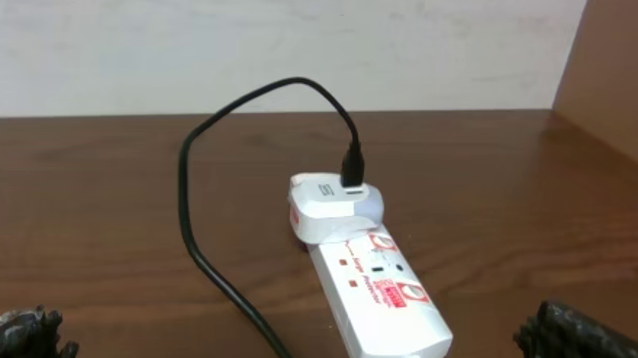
Input: point [400, 236] further than 20 centimeters from cam
Output: yes
Input: Out of point [353, 252] and point [419, 355], which one is the farther away?
Output: point [353, 252]
Input: Find which of point [115, 112] and point [196, 355] lies farther from the camera.
Output: point [115, 112]
